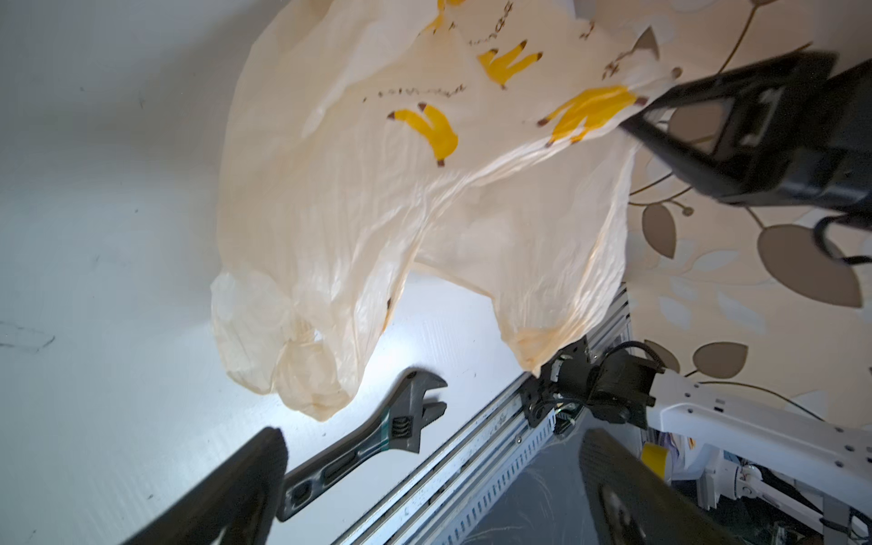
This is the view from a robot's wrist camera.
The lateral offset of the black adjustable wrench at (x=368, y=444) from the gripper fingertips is 6.8 cm left.
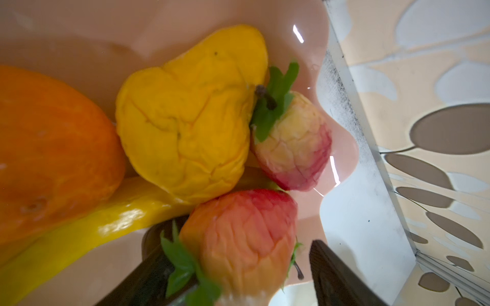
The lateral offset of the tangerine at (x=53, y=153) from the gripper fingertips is 6.5 cm left.
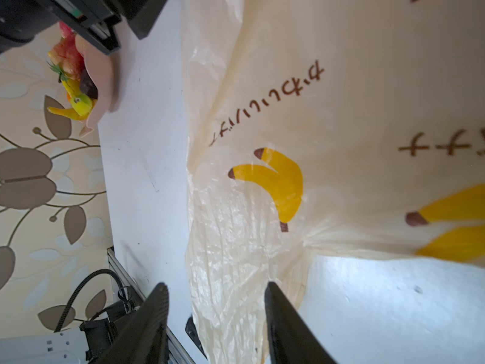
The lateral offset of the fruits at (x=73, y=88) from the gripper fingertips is 26.9 cm left.
